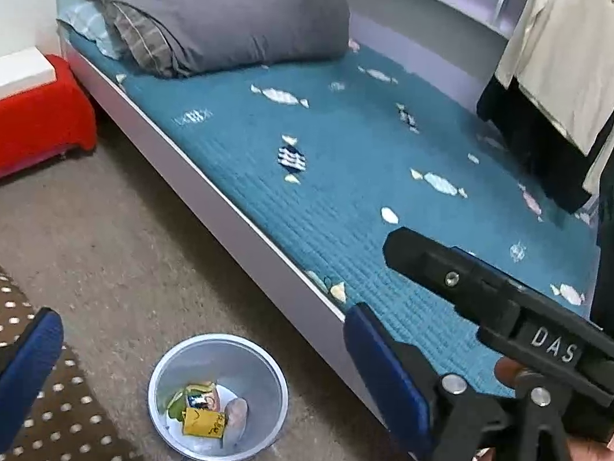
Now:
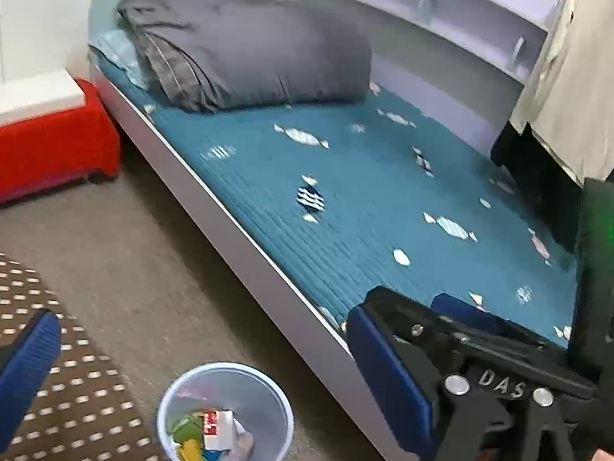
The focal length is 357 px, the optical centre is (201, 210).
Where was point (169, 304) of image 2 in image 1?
[155, 276]
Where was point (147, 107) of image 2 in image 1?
[119, 77]
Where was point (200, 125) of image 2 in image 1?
[174, 90]
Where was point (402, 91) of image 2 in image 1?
[382, 47]
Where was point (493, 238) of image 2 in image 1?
[483, 194]
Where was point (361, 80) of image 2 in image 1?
[339, 37]
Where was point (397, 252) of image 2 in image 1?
[385, 210]
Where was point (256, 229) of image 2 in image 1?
[237, 194]
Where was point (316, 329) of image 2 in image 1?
[305, 295]
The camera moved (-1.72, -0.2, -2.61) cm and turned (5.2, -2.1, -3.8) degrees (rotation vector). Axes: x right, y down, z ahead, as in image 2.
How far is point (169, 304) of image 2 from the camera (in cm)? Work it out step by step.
In image 1: (155, 276)
Lens distortion: small
With the camera's turn undone = (155, 276) rotated by (-5.2, 2.1, 3.8) degrees = (162, 307)
Disparity in x = 162 - 169 = -7 px, too small to triangulate
Estimated depth ~ 103.3 cm
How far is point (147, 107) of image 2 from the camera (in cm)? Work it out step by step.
In image 1: (119, 77)
Lens distortion: too large to triangulate
Estimated depth ~ 104.8 cm
